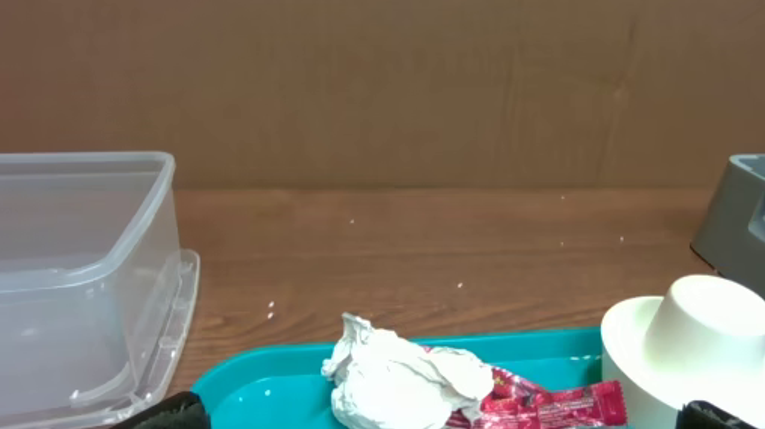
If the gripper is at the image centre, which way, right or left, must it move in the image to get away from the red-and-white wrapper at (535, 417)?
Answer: left
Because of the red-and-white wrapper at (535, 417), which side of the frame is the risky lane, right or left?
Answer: right
